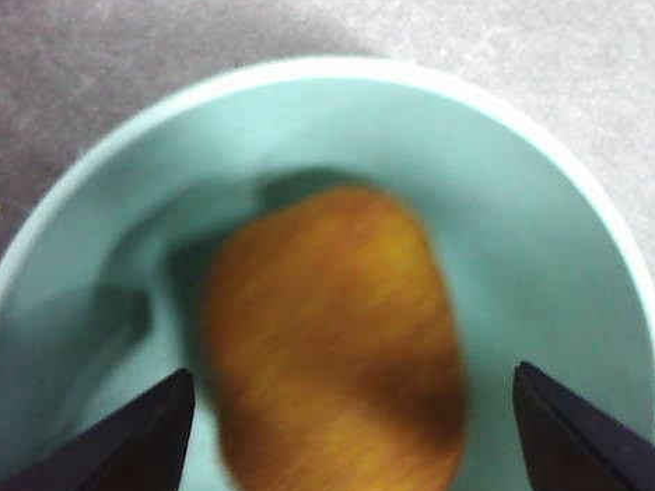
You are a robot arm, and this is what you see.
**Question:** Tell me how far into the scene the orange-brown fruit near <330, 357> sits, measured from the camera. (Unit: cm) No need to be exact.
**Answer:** around 12 cm

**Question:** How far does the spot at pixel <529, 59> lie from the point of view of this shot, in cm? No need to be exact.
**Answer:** around 17 cm

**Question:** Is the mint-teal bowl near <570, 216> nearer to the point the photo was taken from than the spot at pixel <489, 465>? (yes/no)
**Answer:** yes

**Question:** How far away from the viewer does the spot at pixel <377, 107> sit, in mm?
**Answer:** around 117 mm

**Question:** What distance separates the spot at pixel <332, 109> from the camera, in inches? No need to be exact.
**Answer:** around 5 in

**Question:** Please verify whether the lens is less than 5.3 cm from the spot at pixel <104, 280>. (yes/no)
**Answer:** no

